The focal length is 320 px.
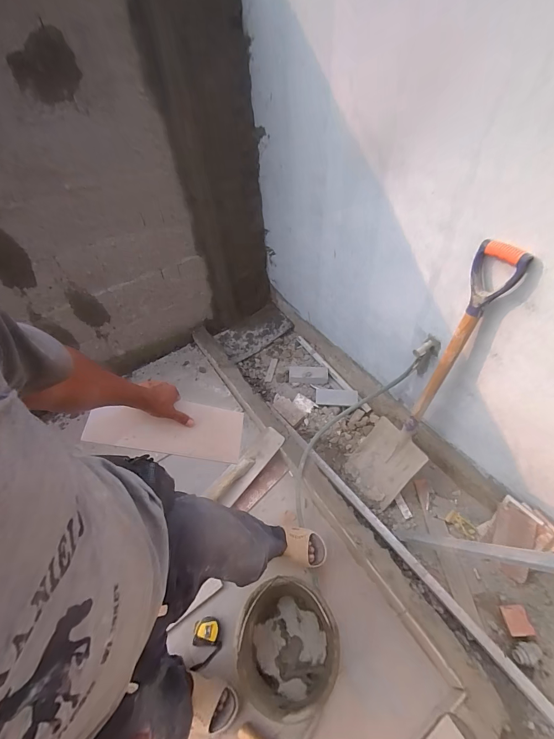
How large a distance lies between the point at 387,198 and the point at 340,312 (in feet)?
1.80

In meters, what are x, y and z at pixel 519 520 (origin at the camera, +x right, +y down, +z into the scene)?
(0.756, 0.469, 0.999)

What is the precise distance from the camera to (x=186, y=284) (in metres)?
1.54

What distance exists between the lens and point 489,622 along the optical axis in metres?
1.01

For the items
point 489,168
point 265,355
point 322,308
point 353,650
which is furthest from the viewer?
point 265,355

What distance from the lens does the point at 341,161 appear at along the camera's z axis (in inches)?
42.69

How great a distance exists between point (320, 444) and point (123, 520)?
1175mm

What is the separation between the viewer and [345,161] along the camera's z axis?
107.6cm

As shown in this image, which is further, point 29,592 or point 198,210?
point 198,210

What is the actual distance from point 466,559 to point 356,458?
499mm

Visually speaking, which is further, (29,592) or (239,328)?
(239,328)

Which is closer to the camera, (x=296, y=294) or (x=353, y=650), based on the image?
(x=353, y=650)

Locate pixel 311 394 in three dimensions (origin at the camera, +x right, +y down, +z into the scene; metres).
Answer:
(0.167, 0.124, 1.581)

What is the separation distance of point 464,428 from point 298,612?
31.18 inches

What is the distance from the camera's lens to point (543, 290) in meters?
0.72

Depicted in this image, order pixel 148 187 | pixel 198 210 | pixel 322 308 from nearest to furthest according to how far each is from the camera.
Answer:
pixel 148 187 < pixel 198 210 < pixel 322 308

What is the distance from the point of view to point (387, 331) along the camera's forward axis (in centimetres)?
139.0

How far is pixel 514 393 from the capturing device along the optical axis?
0.90 metres

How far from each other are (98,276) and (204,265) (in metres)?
0.46

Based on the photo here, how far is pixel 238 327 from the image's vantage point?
185.5 cm

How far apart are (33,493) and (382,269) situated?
4.214 feet

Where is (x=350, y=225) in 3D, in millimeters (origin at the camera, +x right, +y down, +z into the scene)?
(288, -561, 1251)

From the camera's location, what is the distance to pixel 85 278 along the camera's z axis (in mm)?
1266
